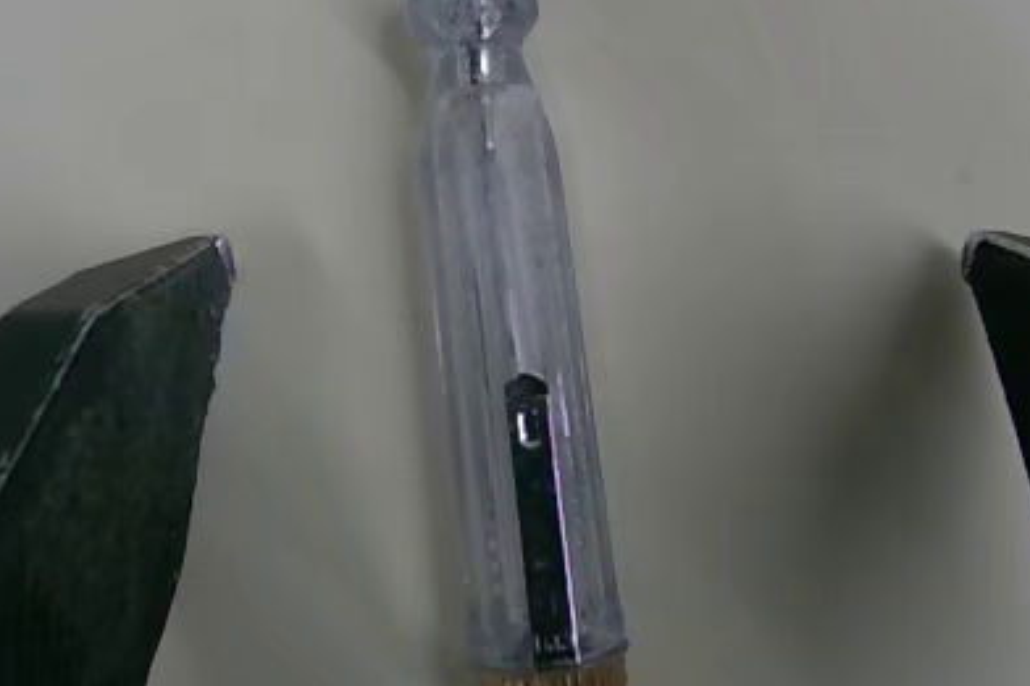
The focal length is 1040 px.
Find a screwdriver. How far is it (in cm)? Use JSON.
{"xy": [545, 618], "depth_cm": 9.0}
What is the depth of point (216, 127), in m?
0.106
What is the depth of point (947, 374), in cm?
10.2
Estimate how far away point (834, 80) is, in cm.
11.0
